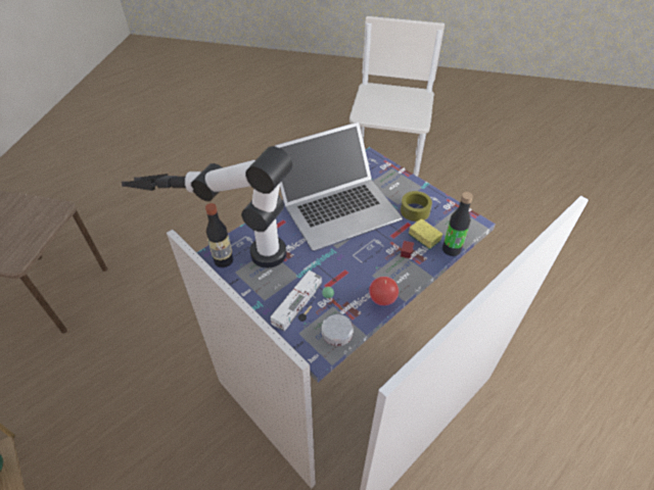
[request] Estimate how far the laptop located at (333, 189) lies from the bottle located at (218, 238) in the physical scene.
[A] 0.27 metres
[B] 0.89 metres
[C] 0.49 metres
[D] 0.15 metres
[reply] C
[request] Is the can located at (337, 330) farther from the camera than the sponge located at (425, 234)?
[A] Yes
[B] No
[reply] B
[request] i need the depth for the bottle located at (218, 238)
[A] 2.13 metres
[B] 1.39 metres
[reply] B
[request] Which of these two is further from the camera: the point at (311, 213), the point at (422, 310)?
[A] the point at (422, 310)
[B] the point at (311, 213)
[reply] A
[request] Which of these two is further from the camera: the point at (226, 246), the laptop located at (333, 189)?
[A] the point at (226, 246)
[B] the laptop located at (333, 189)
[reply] B
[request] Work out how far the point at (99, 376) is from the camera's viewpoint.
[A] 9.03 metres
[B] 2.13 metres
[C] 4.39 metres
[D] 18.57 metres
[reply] B
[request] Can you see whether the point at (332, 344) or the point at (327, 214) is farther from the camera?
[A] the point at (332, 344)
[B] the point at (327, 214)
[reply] B
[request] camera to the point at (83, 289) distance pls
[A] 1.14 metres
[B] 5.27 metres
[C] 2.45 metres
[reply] C
